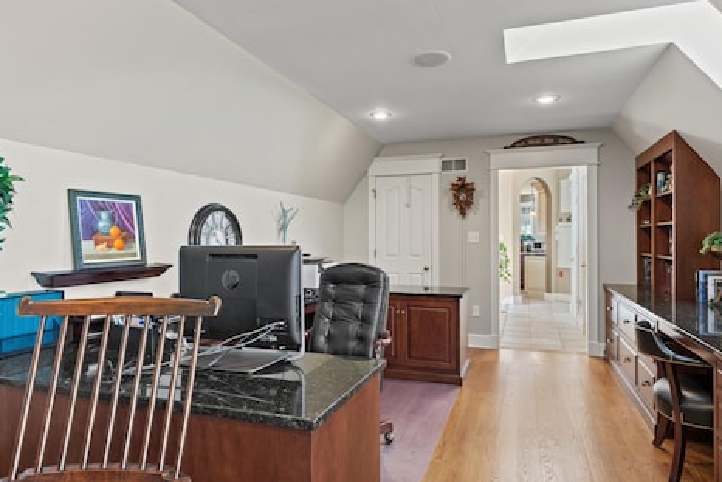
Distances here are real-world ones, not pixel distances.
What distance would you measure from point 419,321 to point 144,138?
279 cm

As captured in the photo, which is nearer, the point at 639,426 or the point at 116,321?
the point at 116,321

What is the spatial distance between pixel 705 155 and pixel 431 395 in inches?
114

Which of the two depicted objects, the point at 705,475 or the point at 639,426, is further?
the point at 639,426

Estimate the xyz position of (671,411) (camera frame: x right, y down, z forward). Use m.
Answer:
(1.72, 0.94, 2.55)

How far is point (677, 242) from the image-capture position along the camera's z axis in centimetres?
367

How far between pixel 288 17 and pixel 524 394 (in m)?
3.43

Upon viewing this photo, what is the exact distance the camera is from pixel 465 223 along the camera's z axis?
5.56 m

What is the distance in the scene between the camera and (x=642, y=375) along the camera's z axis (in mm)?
3424

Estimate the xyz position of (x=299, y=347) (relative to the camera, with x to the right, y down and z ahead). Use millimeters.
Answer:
(-248, 432, 1885)

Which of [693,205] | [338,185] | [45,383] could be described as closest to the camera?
[45,383]

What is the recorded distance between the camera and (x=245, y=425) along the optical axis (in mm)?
1373

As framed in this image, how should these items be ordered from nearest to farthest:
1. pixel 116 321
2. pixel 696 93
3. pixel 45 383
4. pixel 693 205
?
pixel 45 383, pixel 116 321, pixel 696 93, pixel 693 205

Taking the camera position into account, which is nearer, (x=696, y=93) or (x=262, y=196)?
(x=696, y=93)

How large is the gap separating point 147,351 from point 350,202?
425cm

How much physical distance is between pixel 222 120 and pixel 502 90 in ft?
7.29

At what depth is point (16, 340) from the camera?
208cm

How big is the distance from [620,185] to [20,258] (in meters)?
5.30

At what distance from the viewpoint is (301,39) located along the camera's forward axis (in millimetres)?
2720

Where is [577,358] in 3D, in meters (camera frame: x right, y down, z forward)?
(2.37, 1.28, 5.03)

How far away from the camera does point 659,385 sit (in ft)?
8.81

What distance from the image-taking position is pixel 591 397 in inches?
152

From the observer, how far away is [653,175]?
13.8 feet
